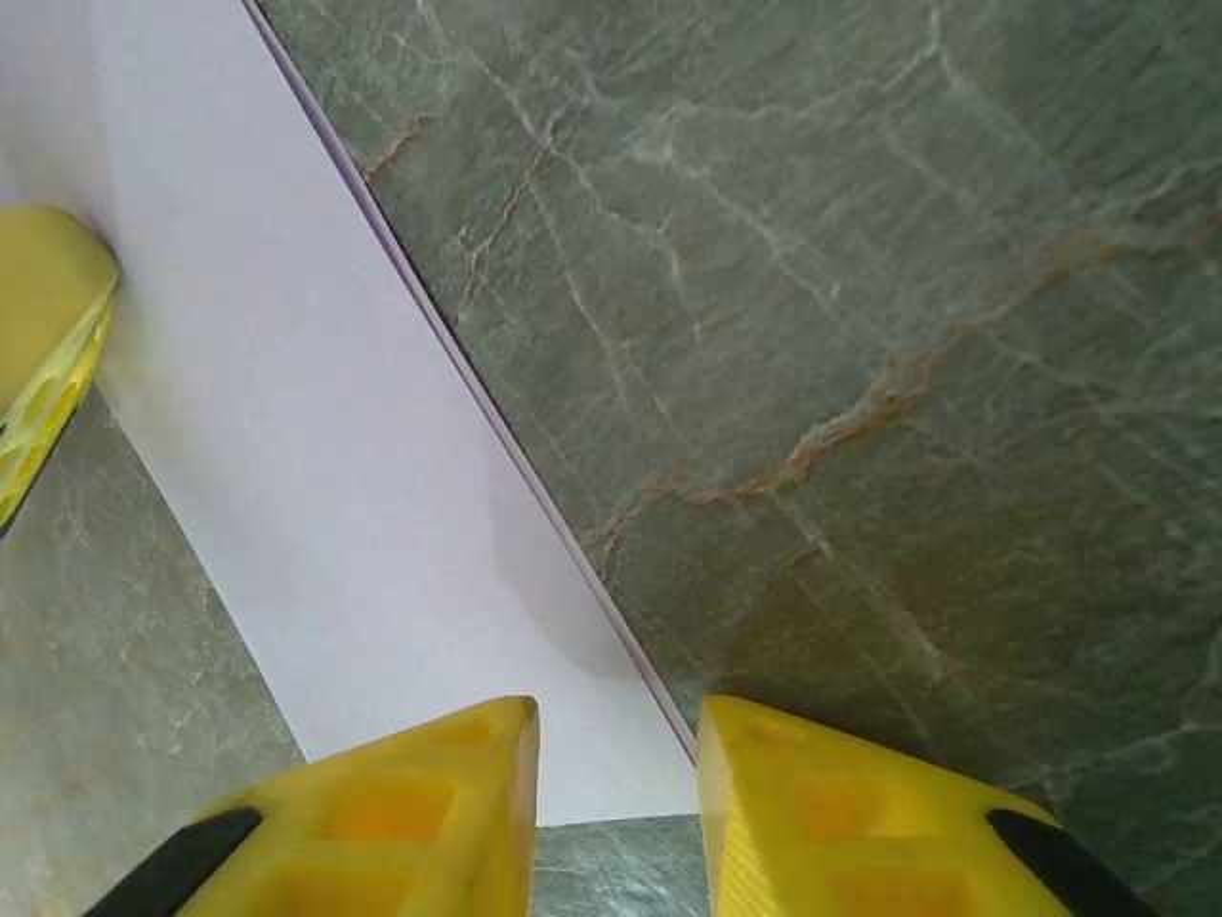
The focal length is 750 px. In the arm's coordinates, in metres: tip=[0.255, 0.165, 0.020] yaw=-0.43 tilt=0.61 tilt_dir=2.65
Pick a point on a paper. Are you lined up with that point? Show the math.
Paper: pixel (401, 587)
Spot straight below the gripper: (644, 708)
Offset right in the picture ~ -0.045 m
Offset up in the picture ~ 0.002 m
Picture right, in the arm's axes = (cos(yaw), sin(yaw)) = (cos(-0.43), sin(-0.43)) = (0.909, -0.417)
Picture up, in the arm's axes = (-sin(yaw), cos(yaw)) = (0.417, 0.909)
Move = offset right * picture right + offset up * picture up = -0.045 * (0.909, -0.417) + 0.002 * (0.417, 0.909) = (-0.040, 0.021) m
Goal = tip + move = (0.255, 0.165) + (-0.040, 0.021) = (0.215, 0.186) m
Length of the move = sqrt((-0.040)**2 + 0.021**2) = 0.045 m
Lined up (within 0.02 m)? 0.045 >= 0.02, so no
